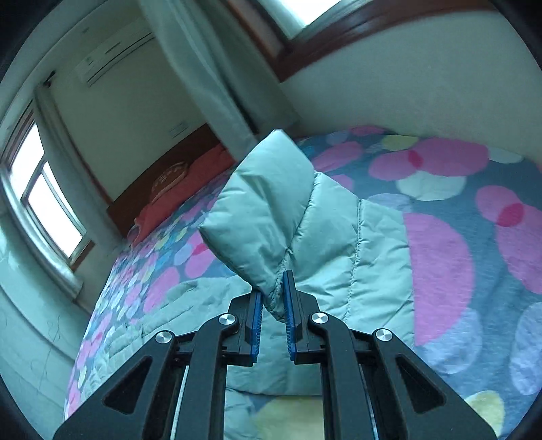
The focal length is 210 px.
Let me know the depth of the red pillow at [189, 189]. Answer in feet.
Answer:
4.2 feet, roughly.
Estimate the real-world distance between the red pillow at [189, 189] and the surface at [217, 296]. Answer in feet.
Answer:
approx 3.7 feet
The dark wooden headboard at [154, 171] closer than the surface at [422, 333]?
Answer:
No
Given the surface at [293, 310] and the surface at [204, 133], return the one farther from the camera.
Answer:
The surface at [204, 133] is further away.
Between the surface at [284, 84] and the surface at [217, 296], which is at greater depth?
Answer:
I'd go with the surface at [284, 84].
